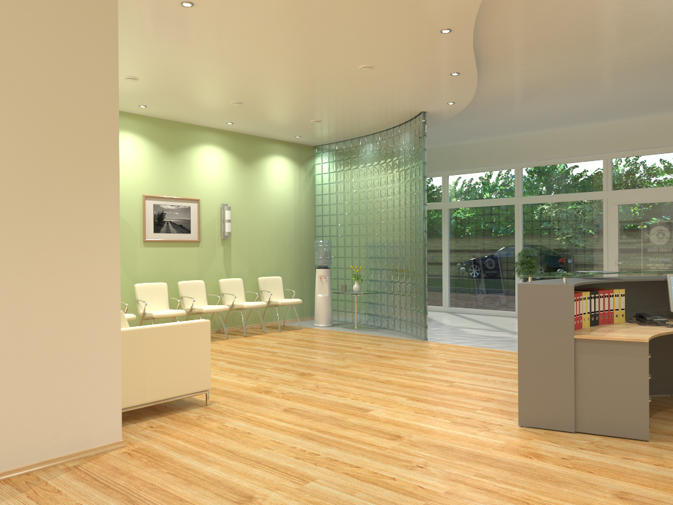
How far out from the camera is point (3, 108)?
11.3 feet

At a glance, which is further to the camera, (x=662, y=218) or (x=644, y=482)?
(x=662, y=218)

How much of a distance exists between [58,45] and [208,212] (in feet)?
19.1

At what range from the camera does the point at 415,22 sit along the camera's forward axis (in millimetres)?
5171

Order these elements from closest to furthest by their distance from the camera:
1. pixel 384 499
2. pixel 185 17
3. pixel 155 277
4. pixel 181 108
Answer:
1. pixel 384 499
2. pixel 185 17
3. pixel 181 108
4. pixel 155 277

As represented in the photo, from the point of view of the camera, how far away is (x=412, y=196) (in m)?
9.02

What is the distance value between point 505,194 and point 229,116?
18.9 ft

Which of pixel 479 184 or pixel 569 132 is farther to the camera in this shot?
pixel 479 184

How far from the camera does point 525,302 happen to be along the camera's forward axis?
4359mm

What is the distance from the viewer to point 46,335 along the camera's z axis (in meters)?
3.63

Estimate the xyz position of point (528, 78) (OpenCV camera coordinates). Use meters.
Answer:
(2.44, -2.21, 7.41)

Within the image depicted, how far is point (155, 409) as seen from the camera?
4927 millimetres

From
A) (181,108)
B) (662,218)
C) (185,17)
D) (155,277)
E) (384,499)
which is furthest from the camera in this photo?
(662,218)

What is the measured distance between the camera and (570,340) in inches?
166

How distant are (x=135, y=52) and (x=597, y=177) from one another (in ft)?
26.4

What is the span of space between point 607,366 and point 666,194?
6.75 m

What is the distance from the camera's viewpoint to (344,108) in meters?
8.31

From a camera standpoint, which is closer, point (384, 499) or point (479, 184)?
point (384, 499)

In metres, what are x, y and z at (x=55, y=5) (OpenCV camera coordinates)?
(-1.77, -1.55, 3.67)

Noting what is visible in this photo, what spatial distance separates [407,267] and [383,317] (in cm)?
118

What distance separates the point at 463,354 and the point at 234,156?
508 cm

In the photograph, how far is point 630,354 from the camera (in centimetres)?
406

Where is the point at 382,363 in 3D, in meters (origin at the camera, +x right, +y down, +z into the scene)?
(0.55, 1.31, 6.88)
